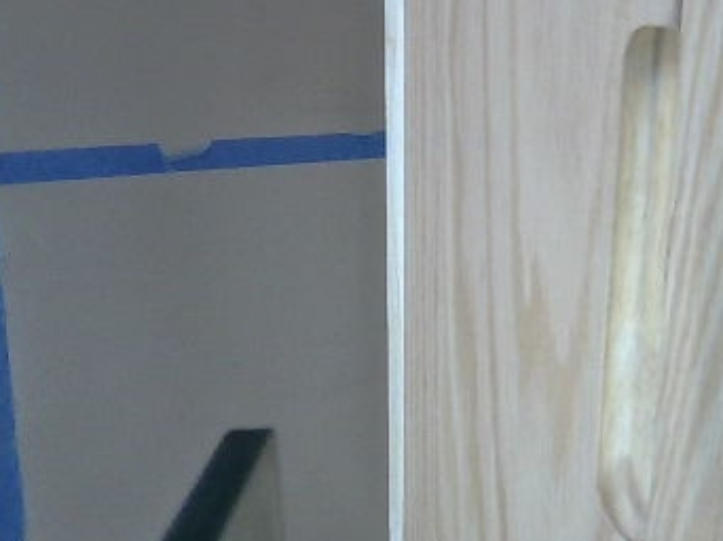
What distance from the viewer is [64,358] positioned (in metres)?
0.34

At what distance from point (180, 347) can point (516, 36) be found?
0.541ft

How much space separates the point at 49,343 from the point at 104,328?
17mm

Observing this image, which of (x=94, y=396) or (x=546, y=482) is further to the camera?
(x=94, y=396)

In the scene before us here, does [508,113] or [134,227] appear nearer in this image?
[508,113]

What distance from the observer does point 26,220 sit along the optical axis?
1.061 feet

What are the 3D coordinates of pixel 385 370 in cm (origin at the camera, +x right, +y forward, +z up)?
(1.0, 38.5, -3.8)

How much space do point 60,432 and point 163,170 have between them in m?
0.09

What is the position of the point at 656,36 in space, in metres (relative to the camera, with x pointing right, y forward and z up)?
(0.065, 0.211, 0.052)

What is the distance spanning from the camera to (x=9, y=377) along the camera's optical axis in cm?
33.6

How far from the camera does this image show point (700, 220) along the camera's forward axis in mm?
199

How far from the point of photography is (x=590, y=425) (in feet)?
0.82

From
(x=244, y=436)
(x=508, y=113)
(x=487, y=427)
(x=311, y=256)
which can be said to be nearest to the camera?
(x=244, y=436)

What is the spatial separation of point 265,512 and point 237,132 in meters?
0.21

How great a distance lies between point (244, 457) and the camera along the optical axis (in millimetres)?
140

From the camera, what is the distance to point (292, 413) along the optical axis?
37.5 cm

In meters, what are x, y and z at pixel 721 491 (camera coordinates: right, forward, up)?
(0.077, 0.206, -0.048)

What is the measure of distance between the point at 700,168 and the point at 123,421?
0.748 feet

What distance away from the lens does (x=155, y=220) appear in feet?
1.10

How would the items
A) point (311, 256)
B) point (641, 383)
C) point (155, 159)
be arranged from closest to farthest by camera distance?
point (641, 383), point (155, 159), point (311, 256)

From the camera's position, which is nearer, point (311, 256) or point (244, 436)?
point (244, 436)

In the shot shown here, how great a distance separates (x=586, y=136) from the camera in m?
0.23

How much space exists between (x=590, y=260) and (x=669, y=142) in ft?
0.13
